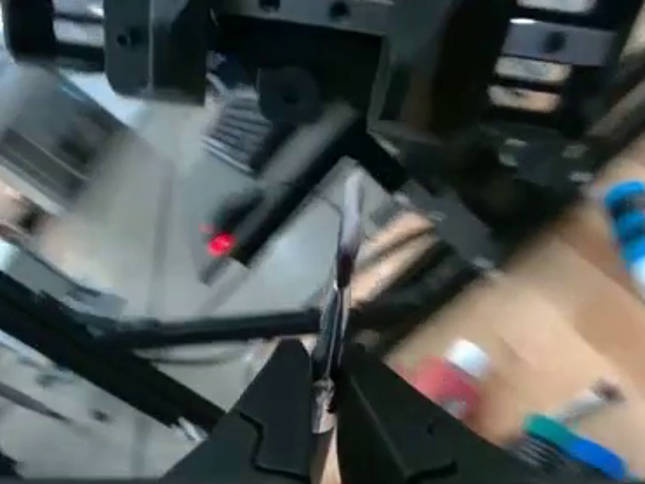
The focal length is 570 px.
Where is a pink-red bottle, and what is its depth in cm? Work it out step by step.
Location: (447, 376)
Edges: (432, 357), (478, 390)
Apparent size = √((478 - 432)² + (390 - 357)²) = 57 px
True size ≈ 4.2 cm
Distance from the camera = focal length · true size / apparent size = 570 · 4.2 / 57 = 42.0 cm
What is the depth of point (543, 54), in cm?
16.2
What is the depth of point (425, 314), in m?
0.54
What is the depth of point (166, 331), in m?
0.52
